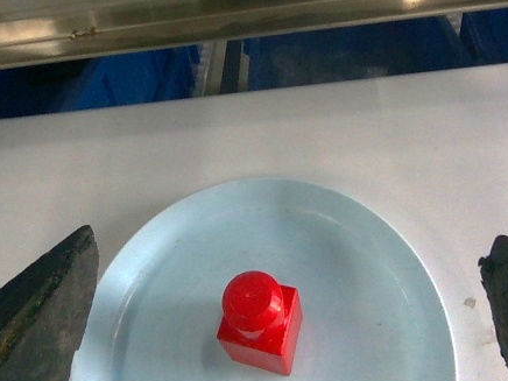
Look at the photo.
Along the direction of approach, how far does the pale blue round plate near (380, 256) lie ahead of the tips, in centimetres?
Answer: 10.9 cm.
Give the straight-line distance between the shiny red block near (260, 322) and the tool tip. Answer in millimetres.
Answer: 101 mm.
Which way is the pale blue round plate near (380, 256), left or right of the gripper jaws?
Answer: Right.
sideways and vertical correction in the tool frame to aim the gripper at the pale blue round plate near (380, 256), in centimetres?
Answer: 5.9 cm right, then 11.0 cm down.
